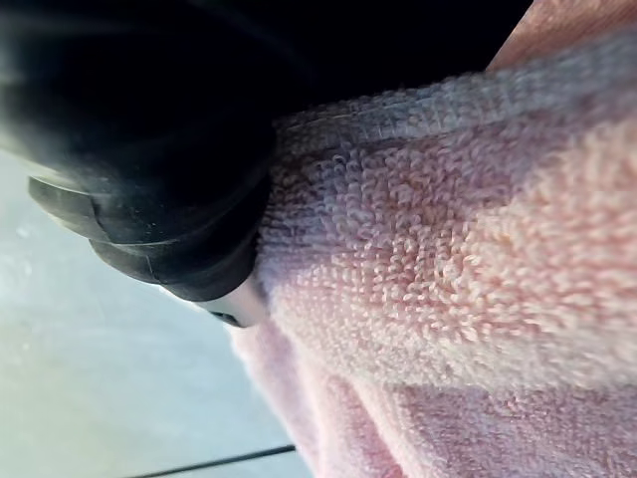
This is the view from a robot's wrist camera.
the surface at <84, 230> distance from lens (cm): 6.0
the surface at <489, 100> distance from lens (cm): 6.2
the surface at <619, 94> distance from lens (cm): 5.1
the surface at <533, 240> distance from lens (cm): 6.4
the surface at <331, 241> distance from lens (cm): 6.5
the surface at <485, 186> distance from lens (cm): 6.5
